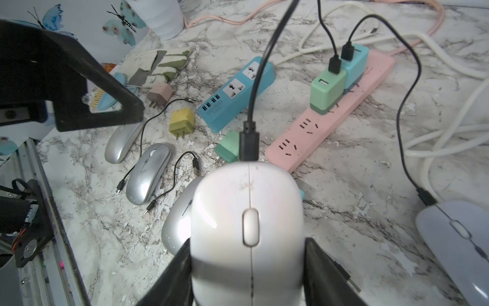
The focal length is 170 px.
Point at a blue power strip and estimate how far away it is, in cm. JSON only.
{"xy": [228, 101], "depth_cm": 30.5}
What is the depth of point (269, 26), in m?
0.41
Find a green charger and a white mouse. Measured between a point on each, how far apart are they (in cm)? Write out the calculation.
Green charger: pixel (328, 84), depth ~ 20.9 cm
White mouse: pixel (247, 238), depth ~ 6.9 cm
Gap in the image plane ~ 14.9 cm
Depth gap = 20.9 - 6.9 = 14.0 cm
Total distance = sqrt(gap in the image plane**2 + depth gap**2) = sqrt(14.9**2 + 14.0**2) = 20.4 cm
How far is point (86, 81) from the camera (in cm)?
12.3
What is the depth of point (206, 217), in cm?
7.3
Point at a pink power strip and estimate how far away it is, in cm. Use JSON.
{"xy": [313, 126], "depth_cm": 24.1}
